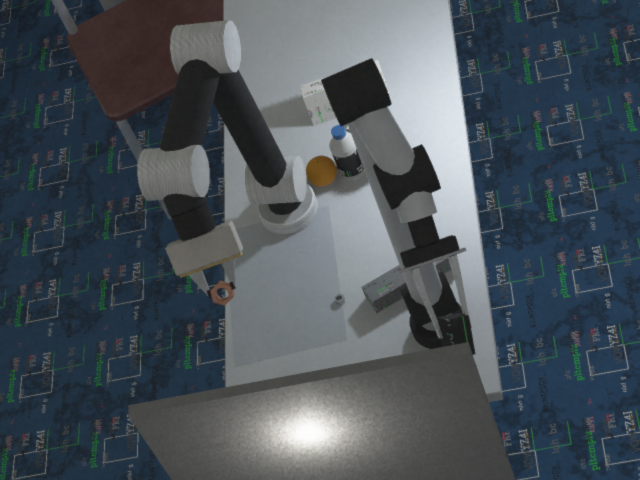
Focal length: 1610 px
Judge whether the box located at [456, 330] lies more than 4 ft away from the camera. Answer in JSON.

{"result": true}

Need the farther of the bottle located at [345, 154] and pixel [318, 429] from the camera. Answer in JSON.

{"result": "bottle located at [345, 154]"}

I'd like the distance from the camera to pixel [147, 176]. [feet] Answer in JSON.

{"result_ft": 9.6}

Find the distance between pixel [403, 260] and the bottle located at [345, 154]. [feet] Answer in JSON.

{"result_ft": 2.4}

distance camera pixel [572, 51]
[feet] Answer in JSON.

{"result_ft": 15.3}

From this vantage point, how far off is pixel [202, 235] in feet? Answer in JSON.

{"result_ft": 9.7}

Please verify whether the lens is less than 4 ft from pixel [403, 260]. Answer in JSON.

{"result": false}

